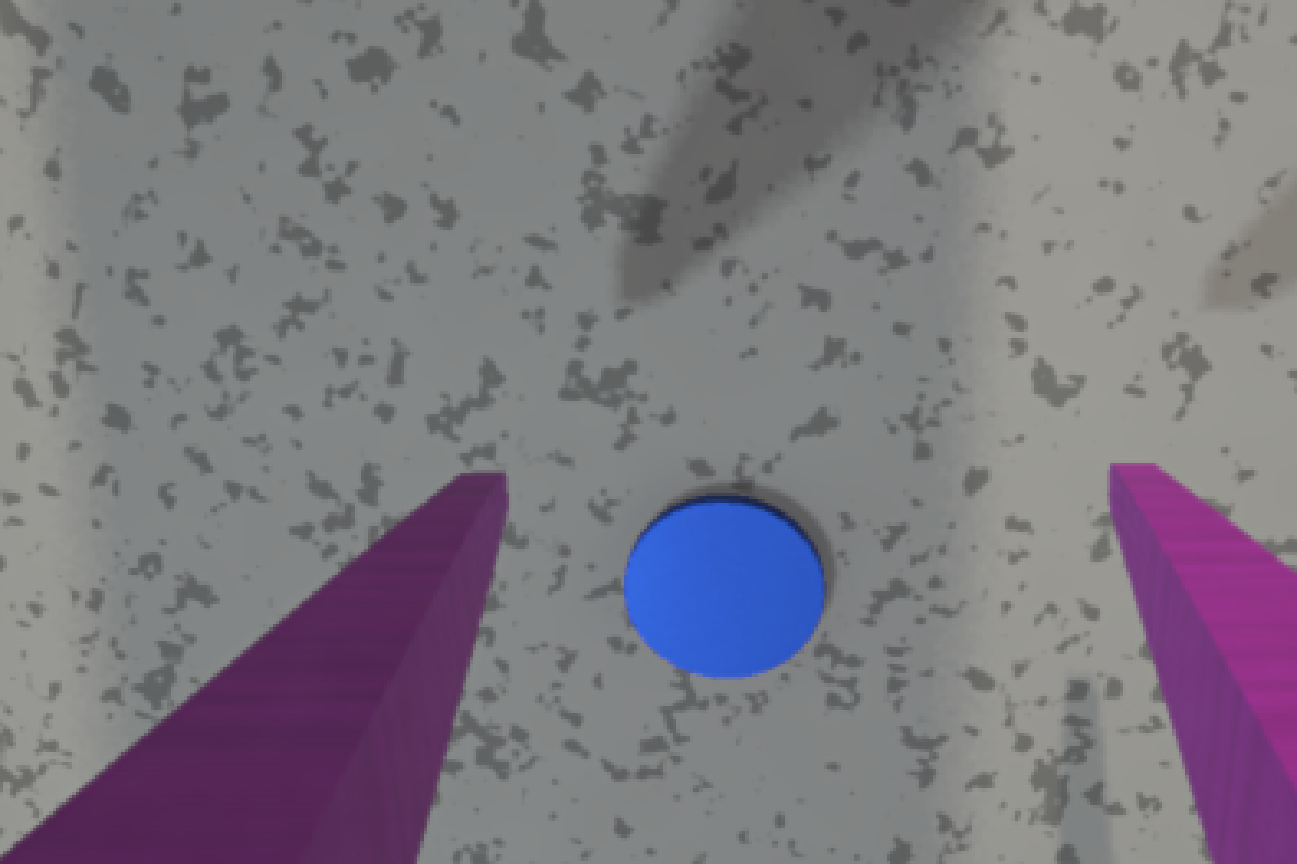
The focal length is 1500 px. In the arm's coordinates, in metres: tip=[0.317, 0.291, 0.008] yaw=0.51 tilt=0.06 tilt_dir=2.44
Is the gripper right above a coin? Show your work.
Coin: at (724, 586)
Going straight down, the gripper lands at: (810, 408)
Gap right in the picture ≈ -0.010 m
Gap up in the picture ≈ -0.020 m
Picture right, in the arm's axes = (cos(yaw), sin(yaw)) = (cos(0.51), sin(0.51)) = (0.873, 0.488)
Picture up, in the arm's axes = (-sin(yaw), cos(yaw)) = (-0.488, 0.873)
Move = gap right × picture right + gap up × picture up = -0.010 × (0.873, 0.488) + (-0.020) × (-0.488, 0.873) = (0.001, -0.022) m
New position = tip + move = (0.317, 0.291) + (0.001, -0.022) = (0.318, 0.269) m
Length of the move = √(0.001² + (-0.022)²) = 0.022 m
Lined up (within 0.02 m)? 0.022 ≥ 0.02, so no
